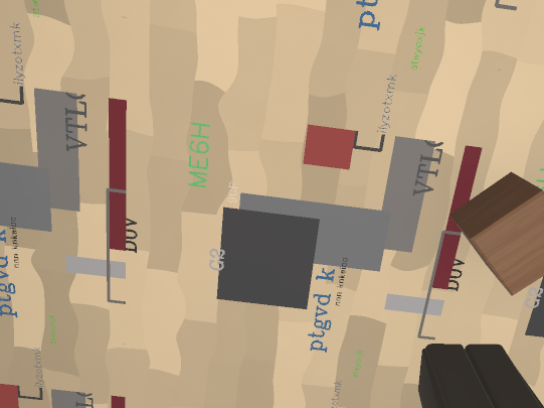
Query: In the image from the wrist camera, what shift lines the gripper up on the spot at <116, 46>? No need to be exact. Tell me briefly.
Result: 13 centimeters left and 7 centimeters up should do it.
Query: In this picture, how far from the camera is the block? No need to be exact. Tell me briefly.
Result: It's roughly 21 centimeters from the lens.
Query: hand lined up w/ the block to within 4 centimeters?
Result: no
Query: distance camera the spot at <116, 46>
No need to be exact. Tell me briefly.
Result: Around 22 centimeters.
